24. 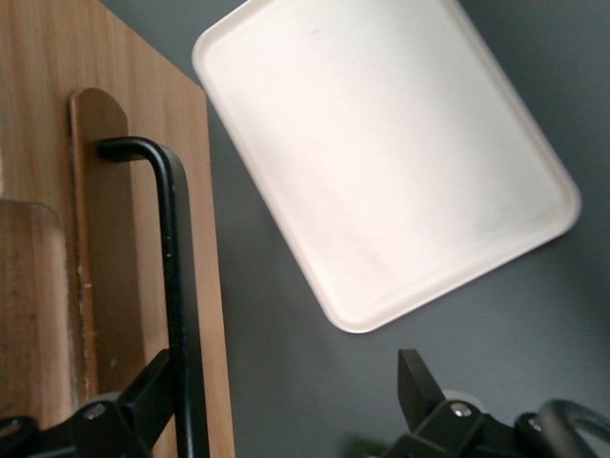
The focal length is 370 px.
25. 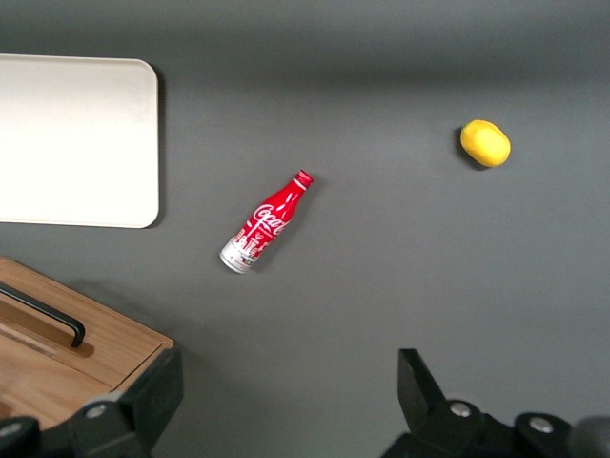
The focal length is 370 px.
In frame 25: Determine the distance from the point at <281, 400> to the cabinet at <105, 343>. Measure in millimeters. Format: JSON {"result_mm": 307}
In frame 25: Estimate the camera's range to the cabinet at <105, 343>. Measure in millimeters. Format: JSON {"result_mm": 552}
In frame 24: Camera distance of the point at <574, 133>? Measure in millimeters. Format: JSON {"result_mm": 349}
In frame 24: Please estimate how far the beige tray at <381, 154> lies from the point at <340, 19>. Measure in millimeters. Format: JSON {"result_mm": 152}
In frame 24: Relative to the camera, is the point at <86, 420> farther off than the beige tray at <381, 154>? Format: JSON {"result": false}
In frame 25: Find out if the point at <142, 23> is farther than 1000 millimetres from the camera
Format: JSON {"result": false}
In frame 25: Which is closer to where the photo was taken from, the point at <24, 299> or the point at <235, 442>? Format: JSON {"result": "point at <24, 299>"}
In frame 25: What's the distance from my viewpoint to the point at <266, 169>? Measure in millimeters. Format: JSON {"result_mm": 596}
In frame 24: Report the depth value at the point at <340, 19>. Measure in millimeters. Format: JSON {"result_mm": 391}
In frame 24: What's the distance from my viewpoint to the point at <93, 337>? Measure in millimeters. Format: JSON {"result_mm": 138}
